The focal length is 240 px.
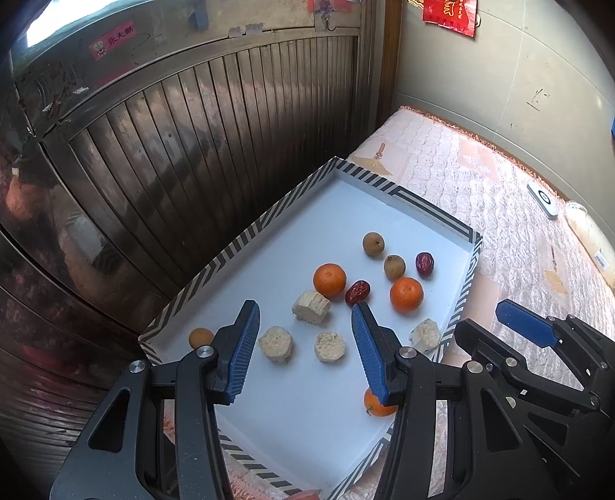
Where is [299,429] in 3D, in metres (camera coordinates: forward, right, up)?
(0.164, -0.004, -0.154)

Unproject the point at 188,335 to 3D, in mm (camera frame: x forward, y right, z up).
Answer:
(212, -119, -87)

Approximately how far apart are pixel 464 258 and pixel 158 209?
378mm

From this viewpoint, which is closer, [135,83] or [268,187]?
[135,83]

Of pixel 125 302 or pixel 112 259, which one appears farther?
pixel 125 302

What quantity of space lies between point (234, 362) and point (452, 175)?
17.06 inches

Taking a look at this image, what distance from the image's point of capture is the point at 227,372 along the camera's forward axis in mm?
69

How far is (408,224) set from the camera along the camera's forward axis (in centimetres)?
28.2

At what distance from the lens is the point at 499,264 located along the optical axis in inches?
9.59

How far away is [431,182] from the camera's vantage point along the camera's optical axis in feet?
1.091

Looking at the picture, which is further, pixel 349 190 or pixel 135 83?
pixel 349 190

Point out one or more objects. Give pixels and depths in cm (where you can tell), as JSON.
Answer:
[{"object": "small orange", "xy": [378, 404]}, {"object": "red date", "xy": [357, 292], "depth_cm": 21.8}, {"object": "dark slatted door", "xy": [192, 154], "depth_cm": 24.6}, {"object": "white tray", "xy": [345, 199], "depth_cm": 30.7}]

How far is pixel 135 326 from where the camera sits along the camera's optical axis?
0.829 feet

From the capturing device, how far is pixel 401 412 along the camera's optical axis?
5.4cm

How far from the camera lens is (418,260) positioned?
23.7 cm

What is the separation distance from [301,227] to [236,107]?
0.611 ft

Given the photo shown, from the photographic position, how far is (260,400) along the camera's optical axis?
0.179m

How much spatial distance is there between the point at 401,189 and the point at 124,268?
0.349 m
